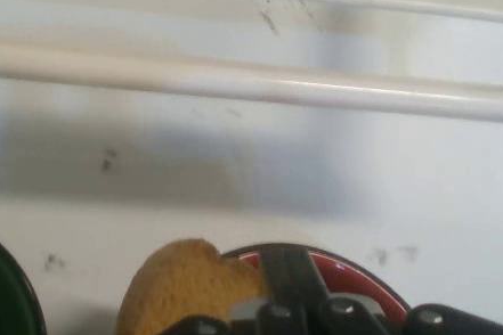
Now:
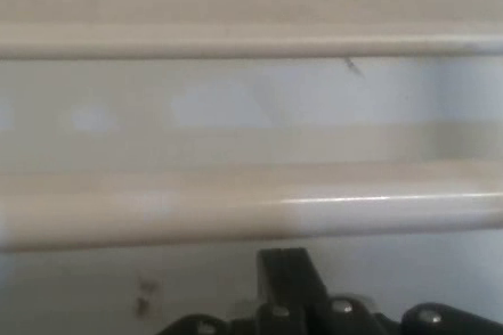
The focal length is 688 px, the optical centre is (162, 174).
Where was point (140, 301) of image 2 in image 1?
[105, 161]
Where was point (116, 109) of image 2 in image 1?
[102, 36]
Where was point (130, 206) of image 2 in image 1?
[102, 61]
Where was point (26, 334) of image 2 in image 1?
[27, 170]
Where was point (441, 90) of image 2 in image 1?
[334, 52]
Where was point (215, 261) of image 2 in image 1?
[157, 142]
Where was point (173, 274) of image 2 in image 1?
[128, 147]
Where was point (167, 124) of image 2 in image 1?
[136, 51]
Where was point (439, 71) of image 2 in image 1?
[335, 38]
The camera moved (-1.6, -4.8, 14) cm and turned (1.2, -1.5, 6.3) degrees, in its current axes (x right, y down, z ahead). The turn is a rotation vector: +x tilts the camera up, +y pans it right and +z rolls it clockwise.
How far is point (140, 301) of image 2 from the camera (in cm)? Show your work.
Match in image 1: (105, 161)
Lens distortion: small
Without the rotation = (105, 161) rotated by (-1.2, 1.5, -6.3) degrees = (123, 181)
Shift in y = 181 - 301 = -120 px
Pixels from centre = 181 - 174 = 7 px
Depth = (focal length × move down - pixels from centre × move ahead) / shift = (688 × (-4.8) - 7 × 14) / (-120) = (-3302.4 - 98) / (-120) = -3400.4 / (-120) = 28.3 cm
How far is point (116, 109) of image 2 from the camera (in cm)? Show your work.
Match in image 1: (102, 36)
Lens distortion: small
Without the rotation = (102, 36) rotated by (-1.2, 1.5, -6.3) degrees = (106, 58)
Shift in y = 58 - 109 = -51 px
Pixels from centre = 58 - 174 = -116 px
Depth = (focal length × move down - pixels from centre × move ahead) / shift = (688 × (-4.8) - (-116) × 14) / (-51) = (-3302.4 - (-1624)) / (-51) = -1678.4 / (-51) = 32.9 cm
